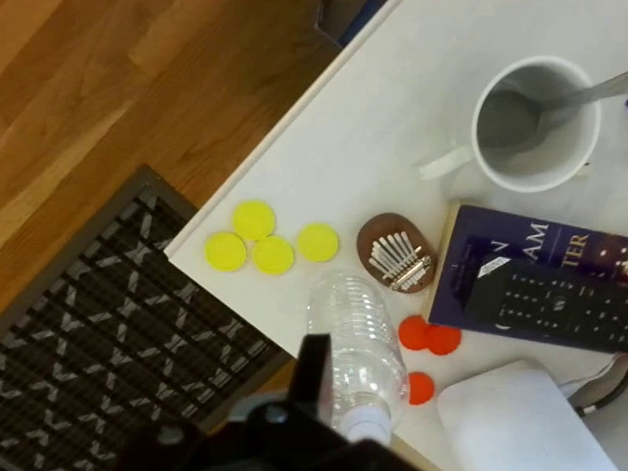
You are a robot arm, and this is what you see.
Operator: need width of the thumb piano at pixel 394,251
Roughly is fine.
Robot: Roughly 7 centimeters
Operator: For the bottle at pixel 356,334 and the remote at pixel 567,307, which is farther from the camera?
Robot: The remote
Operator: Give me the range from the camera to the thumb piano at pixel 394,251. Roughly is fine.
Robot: Roughly 46 centimeters
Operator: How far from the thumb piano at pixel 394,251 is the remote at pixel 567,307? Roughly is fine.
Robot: Roughly 14 centimeters
